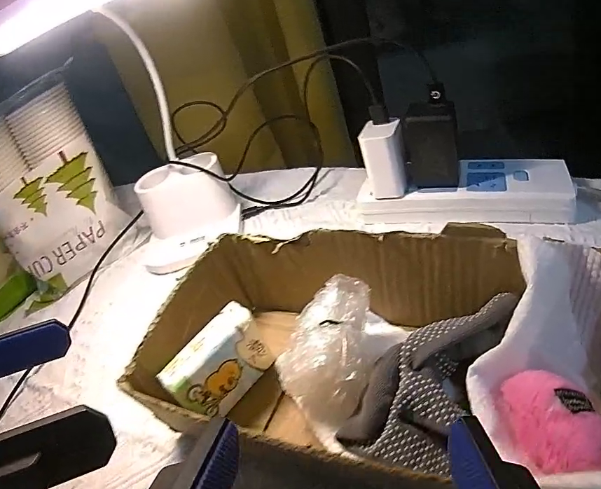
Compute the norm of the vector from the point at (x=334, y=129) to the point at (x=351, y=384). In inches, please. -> 18.7
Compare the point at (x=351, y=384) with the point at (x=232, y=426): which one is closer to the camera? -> point at (x=232, y=426)
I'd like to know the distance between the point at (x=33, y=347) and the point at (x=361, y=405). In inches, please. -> 6.5
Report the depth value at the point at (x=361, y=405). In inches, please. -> 7.8
